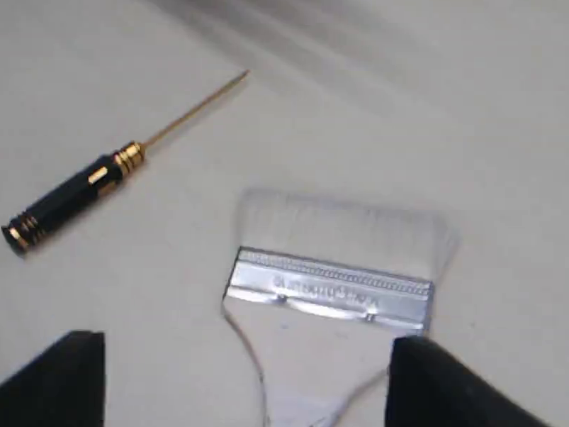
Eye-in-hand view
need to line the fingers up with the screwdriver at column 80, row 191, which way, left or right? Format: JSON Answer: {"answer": "left"}
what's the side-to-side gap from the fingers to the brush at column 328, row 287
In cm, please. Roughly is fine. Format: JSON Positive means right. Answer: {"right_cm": 4}
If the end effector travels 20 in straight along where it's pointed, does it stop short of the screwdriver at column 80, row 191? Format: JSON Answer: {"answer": false}
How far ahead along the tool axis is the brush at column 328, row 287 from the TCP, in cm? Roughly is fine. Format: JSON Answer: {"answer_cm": 17}
